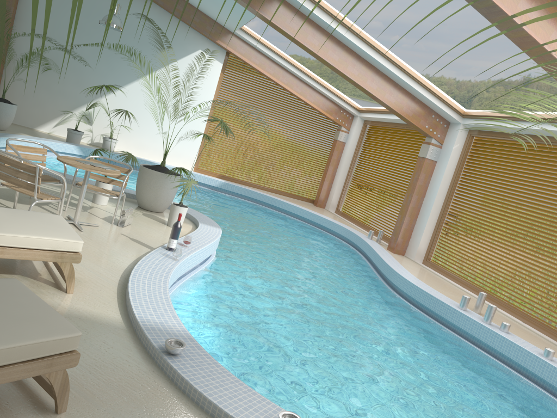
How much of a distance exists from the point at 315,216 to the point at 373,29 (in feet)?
35.3

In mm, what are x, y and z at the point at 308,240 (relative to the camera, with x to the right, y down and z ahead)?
(651, 687, 10591)

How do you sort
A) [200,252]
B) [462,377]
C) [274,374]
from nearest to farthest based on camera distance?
[274,374] → [462,377] → [200,252]

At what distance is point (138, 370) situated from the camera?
2.98 meters

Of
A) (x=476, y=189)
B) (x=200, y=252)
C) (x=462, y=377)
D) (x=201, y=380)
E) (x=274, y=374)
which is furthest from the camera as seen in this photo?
(x=476, y=189)

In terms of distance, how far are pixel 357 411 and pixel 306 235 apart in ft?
24.2

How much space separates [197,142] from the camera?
14251 mm

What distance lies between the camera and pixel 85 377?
108 inches

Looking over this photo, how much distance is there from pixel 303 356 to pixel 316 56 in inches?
258

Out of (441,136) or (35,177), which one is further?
(441,136)

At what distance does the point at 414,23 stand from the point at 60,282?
61.3ft

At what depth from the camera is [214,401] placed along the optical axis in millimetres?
2755

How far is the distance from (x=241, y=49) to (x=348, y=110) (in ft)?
12.1

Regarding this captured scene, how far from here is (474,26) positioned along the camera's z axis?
60.0 feet

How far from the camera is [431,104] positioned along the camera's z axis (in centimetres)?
995

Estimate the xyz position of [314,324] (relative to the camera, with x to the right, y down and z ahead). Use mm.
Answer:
(406, 1312, 5503)

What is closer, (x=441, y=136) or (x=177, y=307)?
(x=177, y=307)

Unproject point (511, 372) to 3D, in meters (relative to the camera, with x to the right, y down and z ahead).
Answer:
(2.85, 2.00, 5.91)

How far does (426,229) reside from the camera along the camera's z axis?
10327 millimetres

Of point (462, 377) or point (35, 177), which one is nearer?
point (35, 177)

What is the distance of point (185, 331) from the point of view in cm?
353

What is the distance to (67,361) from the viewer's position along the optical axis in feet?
7.62

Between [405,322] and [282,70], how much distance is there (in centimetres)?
951
